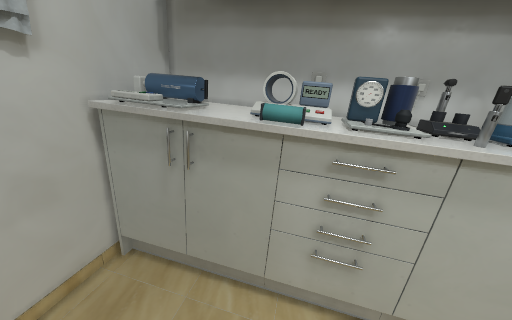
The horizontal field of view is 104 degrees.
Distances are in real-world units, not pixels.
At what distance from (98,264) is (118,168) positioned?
22.63 inches

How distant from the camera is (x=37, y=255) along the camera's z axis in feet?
2.777

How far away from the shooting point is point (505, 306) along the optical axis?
2.443 ft

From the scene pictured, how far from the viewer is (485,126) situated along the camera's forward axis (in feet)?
2.120

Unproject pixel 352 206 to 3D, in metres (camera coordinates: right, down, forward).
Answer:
(0.371, 0.179, 0.778)

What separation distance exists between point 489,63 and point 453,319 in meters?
1.186

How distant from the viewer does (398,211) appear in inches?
29.13

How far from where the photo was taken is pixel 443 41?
3.329ft

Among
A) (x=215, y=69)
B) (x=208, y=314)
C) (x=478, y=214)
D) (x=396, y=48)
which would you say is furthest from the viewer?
(x=215, y=69)

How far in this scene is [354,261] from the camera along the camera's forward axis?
2.741ft

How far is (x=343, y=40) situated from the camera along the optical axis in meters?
1.118

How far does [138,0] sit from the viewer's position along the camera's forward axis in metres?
1.103

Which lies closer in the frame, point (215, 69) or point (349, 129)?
point (349, 129)

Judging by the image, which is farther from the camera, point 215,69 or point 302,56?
point 215,69

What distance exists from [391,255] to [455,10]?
1186 millimetres

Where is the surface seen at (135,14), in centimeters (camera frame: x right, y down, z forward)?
(-65.6, -79.2, 110.0)

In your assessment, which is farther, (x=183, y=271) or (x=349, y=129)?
(x=183, y=271)

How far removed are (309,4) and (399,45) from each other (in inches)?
20.74

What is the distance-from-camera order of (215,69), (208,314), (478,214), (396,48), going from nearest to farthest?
(478,214), (208,314), (396,48), (215,69)

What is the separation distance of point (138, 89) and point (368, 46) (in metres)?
1.251

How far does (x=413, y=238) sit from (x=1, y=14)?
5.083 feet

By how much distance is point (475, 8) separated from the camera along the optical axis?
0.951m

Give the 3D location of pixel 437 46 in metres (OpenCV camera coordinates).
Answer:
(0.921, -0.576, 1.026)
